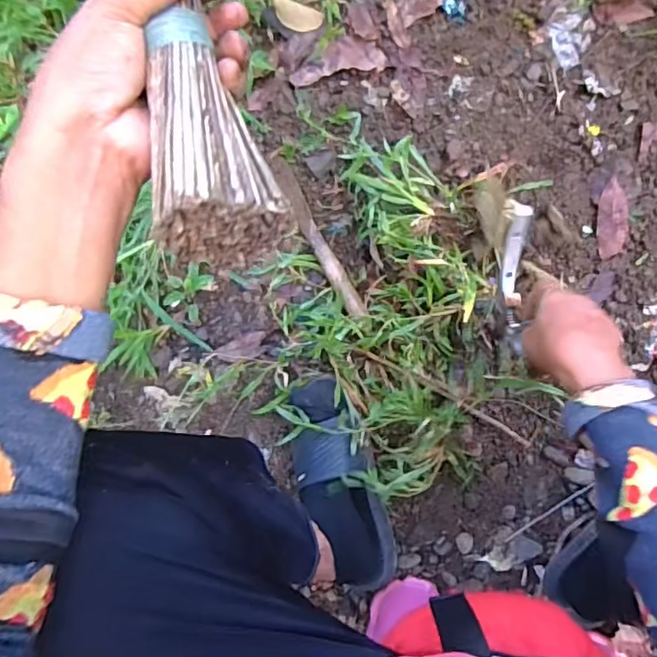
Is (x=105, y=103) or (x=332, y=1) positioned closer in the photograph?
(x=105, y=103)

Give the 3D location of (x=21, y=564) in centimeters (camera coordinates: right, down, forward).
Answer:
(-14.2, 11.0, 26.6)

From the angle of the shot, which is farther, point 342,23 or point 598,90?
point 342,23

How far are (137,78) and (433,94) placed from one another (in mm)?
534

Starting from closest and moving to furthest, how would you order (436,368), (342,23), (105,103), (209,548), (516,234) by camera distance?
(105,103) < (209,548) < (516,234) < (436,368) < (342,23)

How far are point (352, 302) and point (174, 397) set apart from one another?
283 mm

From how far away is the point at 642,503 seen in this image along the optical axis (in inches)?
13.26

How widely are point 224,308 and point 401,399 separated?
0.924ft

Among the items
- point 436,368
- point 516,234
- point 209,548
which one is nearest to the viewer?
point 209,548

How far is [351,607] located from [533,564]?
236 millimetres

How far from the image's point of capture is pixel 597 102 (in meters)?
0.674

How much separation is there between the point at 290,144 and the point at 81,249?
1.700ft

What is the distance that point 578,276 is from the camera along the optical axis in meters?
0.651

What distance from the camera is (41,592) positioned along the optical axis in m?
0.279

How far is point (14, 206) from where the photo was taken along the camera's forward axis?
262 millimetres

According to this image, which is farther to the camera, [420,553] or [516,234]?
[420,553]

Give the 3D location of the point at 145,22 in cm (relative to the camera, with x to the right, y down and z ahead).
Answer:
(-8.7, -14.6, 26.8)

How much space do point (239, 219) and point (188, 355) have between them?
533 millimetres

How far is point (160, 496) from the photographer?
1.188 feet

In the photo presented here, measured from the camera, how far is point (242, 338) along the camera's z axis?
0.741 metres

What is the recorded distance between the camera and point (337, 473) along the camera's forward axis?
0.636 metres

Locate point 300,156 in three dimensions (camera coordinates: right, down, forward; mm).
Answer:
(-35, -231, 741)

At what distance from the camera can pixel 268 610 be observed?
0.393 metres
